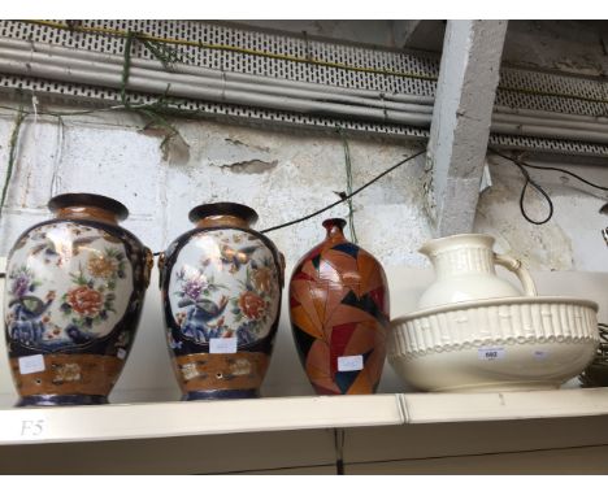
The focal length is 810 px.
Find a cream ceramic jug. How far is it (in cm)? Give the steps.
Location: (469, 272)
Opposite edges: (420, 252), (530, 275)
Span in pixels = √((530 − 420)² + (275 − 252)²) = 112 px
True span ≈ 22.2 cm
Distance from the camera = focal length × true span / span in pixels = 810 × 22.2 / 112 = 160.6 cm
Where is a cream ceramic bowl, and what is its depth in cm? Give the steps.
Location: (494, 343)
Opposite edges: (387, 356), (598, 335)
Span in pixels = √((598 − 387)² + (356 − 335)²) = 212 px
True span ≈ 37.7 cm
Distance from the camera = focal length × true span / span in pixels = 810 × 37.7 / 212 = 144.0 cm
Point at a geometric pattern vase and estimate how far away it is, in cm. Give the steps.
Location: (339, 314)
Opposite edges: (333, 218), (346, 394)
Span in pixels = √((346 − 333)² + (394 − 218)²) = 176 px
True span ≈ 32.3 cm
Distance from the camera = focal length × true span / span in pixels = 810 × 32.3 / 176 = 148.7 cm
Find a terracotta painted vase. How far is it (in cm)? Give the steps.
Location: (74, 303)
Opposite edges: (53, 404), (92, 196)
Span in pixels = √((92 − 53)² + (404 − 196)²) = 212 px
True span ≈ 36.0 cm
Distance from the camera = focal length × true span / span in pixels = 810 × 36.0 / 212 = 137.5 cm
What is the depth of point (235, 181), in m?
1.95
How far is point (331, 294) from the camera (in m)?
1.48
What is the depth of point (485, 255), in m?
1.60
